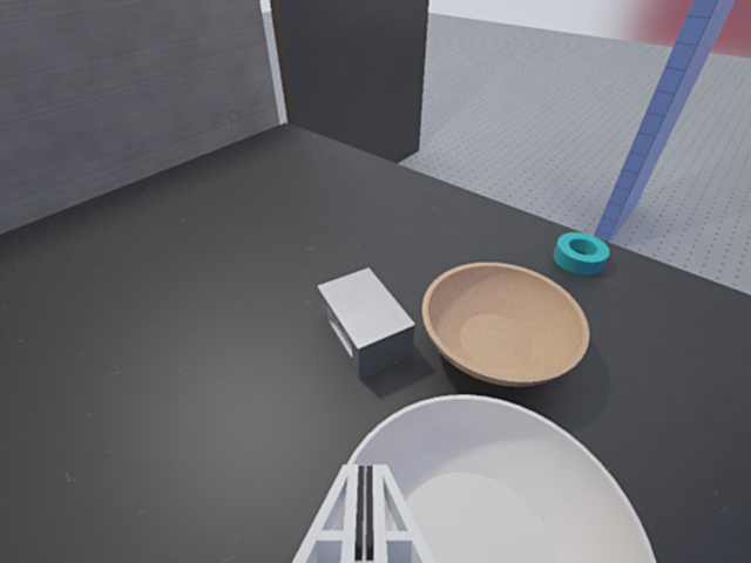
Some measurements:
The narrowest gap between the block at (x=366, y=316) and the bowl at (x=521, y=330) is 0.9 cm.
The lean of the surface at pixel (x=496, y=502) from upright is 90°.
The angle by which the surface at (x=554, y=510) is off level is 31°.
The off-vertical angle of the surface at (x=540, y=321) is 53°.
